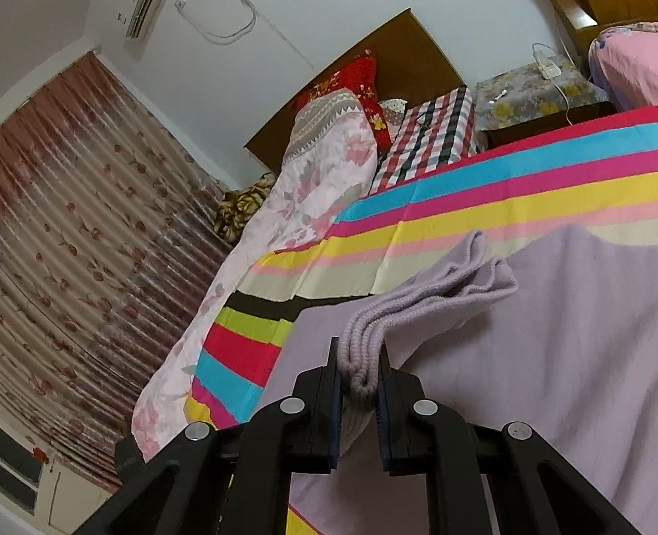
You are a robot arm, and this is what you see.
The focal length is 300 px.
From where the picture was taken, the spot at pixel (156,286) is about 188 centimetres away.
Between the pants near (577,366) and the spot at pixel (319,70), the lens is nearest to the pants near (577,366).
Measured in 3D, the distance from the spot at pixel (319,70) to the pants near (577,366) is 176 centimetres.
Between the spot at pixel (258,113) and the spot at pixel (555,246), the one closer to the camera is the spot at pixel (555,246).
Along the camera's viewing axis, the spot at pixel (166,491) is 5 centimetres out.
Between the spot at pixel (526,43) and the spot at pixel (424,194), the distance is 123 centimetres.
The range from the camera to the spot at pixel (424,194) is 42 centimetres.
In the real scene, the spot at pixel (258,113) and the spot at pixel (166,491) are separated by 214 centimetres, point to point.
